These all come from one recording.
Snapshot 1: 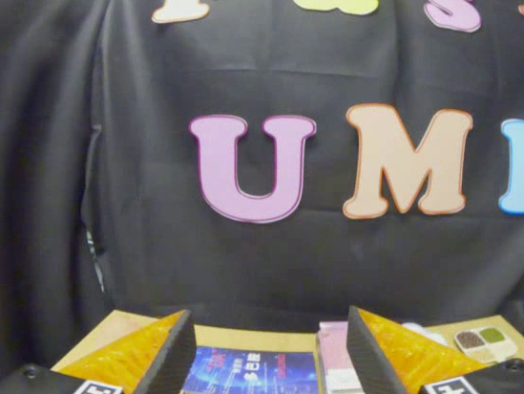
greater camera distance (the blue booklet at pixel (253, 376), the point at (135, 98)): the point at (135, 98)
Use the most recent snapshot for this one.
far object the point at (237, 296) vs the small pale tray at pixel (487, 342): the point at (237, 296)
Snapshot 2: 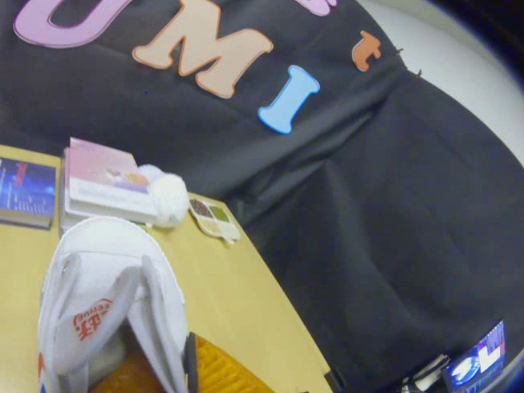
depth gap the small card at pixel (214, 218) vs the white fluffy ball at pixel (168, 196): 23 centimetres
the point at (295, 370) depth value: 42 centimetres
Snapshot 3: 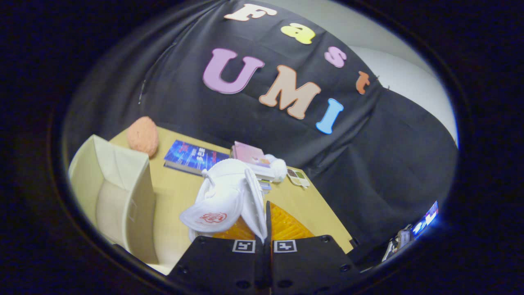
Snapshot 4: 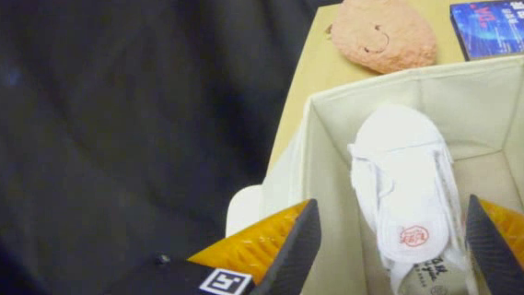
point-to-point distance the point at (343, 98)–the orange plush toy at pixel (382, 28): 21 centimetres
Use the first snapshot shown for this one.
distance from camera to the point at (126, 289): 82 centimetres
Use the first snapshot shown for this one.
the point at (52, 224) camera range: 69 centimetres
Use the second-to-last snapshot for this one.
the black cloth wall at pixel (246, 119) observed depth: 76 centimetres
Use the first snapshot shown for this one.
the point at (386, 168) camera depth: 72 centimetres
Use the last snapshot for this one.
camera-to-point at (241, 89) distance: 72 centimetres
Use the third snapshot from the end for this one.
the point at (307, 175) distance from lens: 113 centimetres
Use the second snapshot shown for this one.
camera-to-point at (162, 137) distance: 73 centimetres
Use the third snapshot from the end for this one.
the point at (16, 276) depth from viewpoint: 22 centimetres
